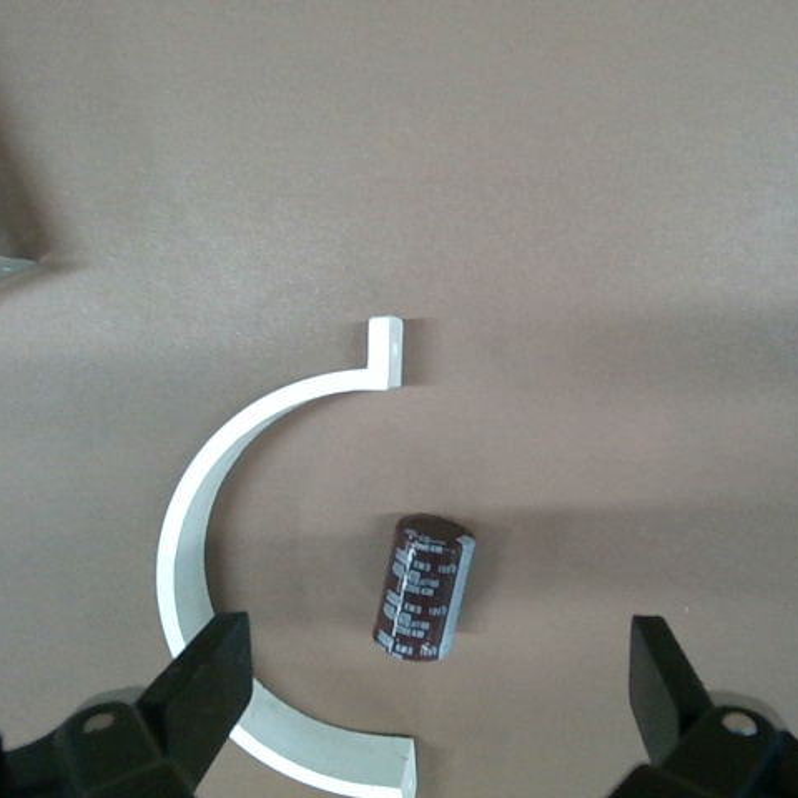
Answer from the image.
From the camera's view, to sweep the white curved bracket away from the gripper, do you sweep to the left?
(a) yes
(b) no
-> a
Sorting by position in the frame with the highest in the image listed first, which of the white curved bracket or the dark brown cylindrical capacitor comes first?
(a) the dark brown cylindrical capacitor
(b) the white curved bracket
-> a
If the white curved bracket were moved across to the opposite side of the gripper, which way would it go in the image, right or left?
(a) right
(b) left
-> a
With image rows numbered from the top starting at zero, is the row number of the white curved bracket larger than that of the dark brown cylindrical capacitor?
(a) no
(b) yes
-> b
